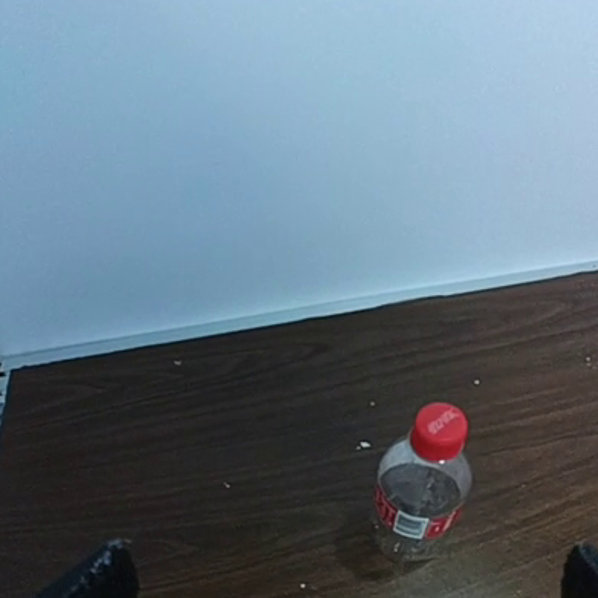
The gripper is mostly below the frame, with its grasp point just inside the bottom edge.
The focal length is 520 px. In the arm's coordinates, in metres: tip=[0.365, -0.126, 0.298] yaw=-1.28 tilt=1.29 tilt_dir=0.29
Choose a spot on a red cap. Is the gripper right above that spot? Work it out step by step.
Red cap: at (438, 439)
Spot straight below the gripper: below the image
Offset right in the image ≈ 0.051 m
Offset up in the image ≈ 0.127 m
Image right, in the arm's axes = (cos(yaw), sin(yaw)) = (cos(-1.28), sin(-1.28)) = (0.287, -0.958)
Image up, in the arm's axes = (-sin(yaw), cos(yaw)) = (0.958, 0.287)
Move = offset right × image right + offset up × image up = 0.051 × (0.287, -0.958) + 0.127 × (0.958, 0.287) = (0.136, -0.012) m
Goal = tip + move = (0.365, -0.126) + (0.136, -0.012) = (0.501, -0.138) m
Distance to move = √(0.136² + (-0.012)²) = 0.137 m
Lined up (within 0.02 m)? 0.137 ≥ 0.02, so no
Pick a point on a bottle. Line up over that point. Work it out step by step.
Bottle: at (424, 473)
Spot straight below the gripper: below the image
Offset right in the image ≈ 0.048 m
Offset up in the image ≈ 0.126 m
Image right, in the arm's axes = (cos(yaw), sin(yaw)) = (cos(-1.28), sin(-1.28)) = (0.287, -0.958)
Image up, in the arm's axes = (-sin(yaw), cos(yaw)) = (0.958, 0.287)
Move = offset right × image right + offset up × image up = 0.048 × (0.287, -0.958) + 0.126 × (0.958, 0.287) = (0.134, -0.010) m
Goal = tip + move = (0.365, -0.126) + (0.134, -0.010) = (0.499, -0.136) m
Distance to move = √(0.134² + (-0.010)²) = 0.134 m
Lined up before the move (within 0.02 m)? 0.134 ≥ 0.02, so no
